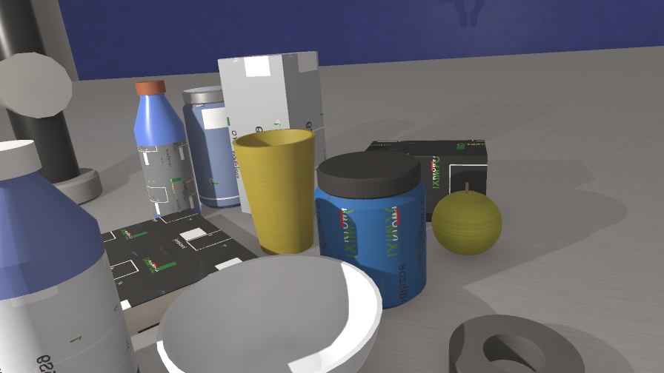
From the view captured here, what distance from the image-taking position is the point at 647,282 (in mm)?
319

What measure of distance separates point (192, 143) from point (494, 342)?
1.331ft

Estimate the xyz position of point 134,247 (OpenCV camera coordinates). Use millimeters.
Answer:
(-185, 57, 395)

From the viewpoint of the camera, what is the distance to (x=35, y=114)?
0.55m

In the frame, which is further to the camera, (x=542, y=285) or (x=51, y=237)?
(x=542, y=285)

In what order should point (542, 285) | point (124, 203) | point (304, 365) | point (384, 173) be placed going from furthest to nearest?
point (124, 203) → point (542, 285) → point (384, 173) → point (304, 365)

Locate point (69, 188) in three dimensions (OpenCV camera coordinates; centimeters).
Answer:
(-36.1, 0.3, 58.0)

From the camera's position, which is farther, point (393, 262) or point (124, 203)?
point (124, 203)

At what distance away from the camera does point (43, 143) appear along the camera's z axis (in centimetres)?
57.0

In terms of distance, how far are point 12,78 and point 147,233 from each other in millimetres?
295

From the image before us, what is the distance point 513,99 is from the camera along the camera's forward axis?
1172 mm

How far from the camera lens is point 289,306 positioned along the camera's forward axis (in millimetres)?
299

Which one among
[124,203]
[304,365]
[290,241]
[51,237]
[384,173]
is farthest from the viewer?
[124,203]

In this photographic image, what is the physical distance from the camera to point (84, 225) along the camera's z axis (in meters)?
0.21

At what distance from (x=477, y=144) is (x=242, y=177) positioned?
25.1cm

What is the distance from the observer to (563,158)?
629 mm

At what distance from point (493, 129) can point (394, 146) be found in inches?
17.69

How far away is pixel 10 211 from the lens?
19.1 centimetres

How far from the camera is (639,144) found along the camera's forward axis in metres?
0.66

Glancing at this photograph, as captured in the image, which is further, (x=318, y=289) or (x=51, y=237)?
(x=318, y=289)

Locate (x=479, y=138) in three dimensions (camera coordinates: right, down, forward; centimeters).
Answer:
(27.2, -8.8, 78.1)

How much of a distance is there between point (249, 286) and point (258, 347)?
42 millimetres

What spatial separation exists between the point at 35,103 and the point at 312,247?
1.375ft
